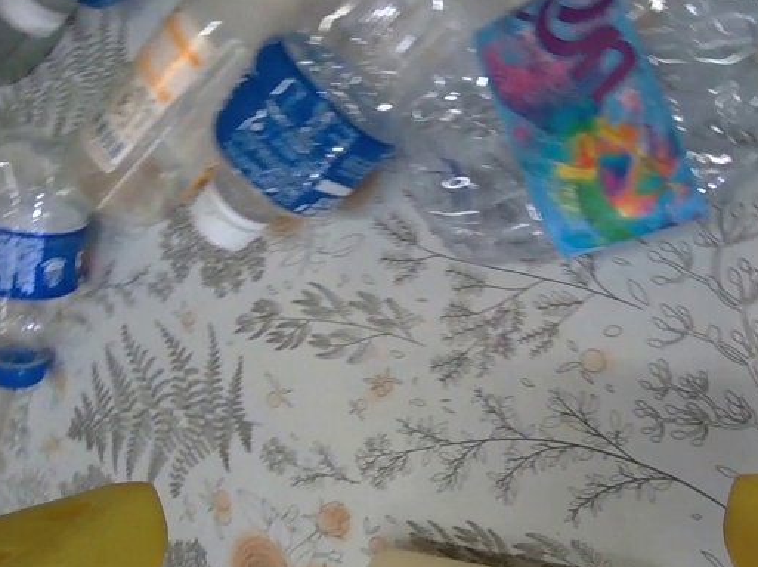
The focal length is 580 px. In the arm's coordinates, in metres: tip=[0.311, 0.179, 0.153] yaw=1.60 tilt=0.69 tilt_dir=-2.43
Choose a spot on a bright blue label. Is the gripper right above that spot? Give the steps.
Bright blue label: at (590, 112)
Spot straight below the gripper: (612, 406)
Gap right in the image ≈ 0.008 m (measured in the arm's xy plane; from this camera angle, the point appears left of the landing spot)
Gap up in the image ≈ 0.095 m
Image right, in the arm's axes = (cos(yaw), sin(yaw)) = (cos(1.60), sin(1.60)) = (-0.029, 1.000)
Image up, in the arm's axes = (-sin(yaw), cos(yaw)) = (-1.000, -0.029)
Move = gap right × image right + gap up × image up = 0.008 × (-0.029, 1.000) + 0.095 × (-1.000, -0.029) = (-0.095, 0.005) m
New position = tip + move = (0.311, 0.179) + (-0.095, 0.005) = (0.216, 0.184) m
Length of the move = √((-0.095)² + 0.005²) = 0.095 m
Lined up (within 0.02 m)? 0.095 ≥ 0.02, so no
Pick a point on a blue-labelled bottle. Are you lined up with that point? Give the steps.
Blue-labelled bottle: at (294, 126)
Spot straight below the gripper: (612, 406)
Gap right in the image ≈ -0.100 m
Gap up in the image ≈ 0.107 m
Image right, in the arm's axes = (cos(yaw), sin(yaw)) = (cos(1.60), sin(1.60)) = (-0.029, 1.000)
Image up, in the arm's axes = (-sin(yaw), cos(yaw)) = (-1.000, -0.029)
Move = gap right × image right + gap up × image up = -0.100 × (-0.029, 1.000) + 0.107 × (-1.000, -0.029) = (-0.104, -0.103) m
New position = tip + move = (0.311, 0.179) + (-0.104, -0.103) = (0.207, 0.076) m
Length of the move = √((-0.104)² + (-0.103)²) = 0.146 m
Lined up (within 0.02 m)? 0.146 ≥ 0.02, so no
